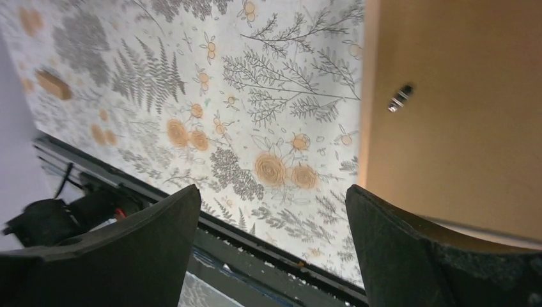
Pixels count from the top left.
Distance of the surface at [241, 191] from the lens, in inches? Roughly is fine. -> about 14 inches
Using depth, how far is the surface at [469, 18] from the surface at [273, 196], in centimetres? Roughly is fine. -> about 24 centimetres
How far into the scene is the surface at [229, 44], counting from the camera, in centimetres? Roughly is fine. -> about 28 centimetres
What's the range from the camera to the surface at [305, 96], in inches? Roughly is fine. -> about 10 inches
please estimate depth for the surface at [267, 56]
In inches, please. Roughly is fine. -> about 10 inches
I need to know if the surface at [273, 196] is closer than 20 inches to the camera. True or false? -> true
